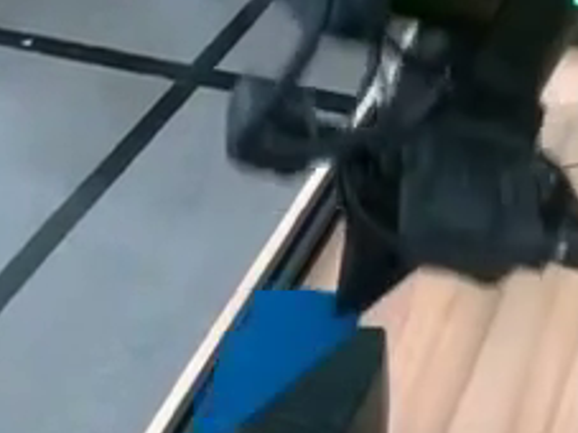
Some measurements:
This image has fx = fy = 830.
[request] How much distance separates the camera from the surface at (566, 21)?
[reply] 0.309 metres
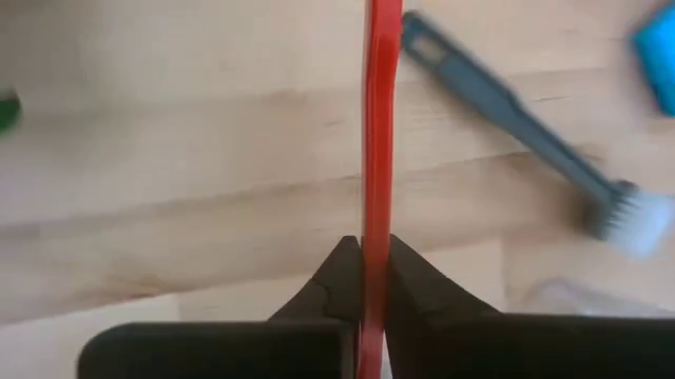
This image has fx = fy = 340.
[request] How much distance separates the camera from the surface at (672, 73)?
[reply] 0.207 metres
